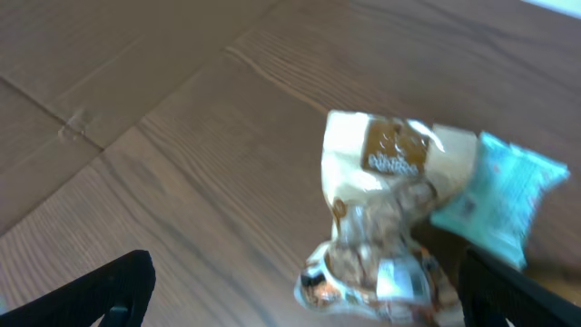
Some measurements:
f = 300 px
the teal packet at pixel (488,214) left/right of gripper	right
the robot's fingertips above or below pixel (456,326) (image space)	above
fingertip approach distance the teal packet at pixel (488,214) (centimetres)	17.2
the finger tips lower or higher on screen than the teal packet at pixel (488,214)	lower
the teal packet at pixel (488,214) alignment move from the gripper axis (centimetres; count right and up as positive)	[19.9, -10.4]
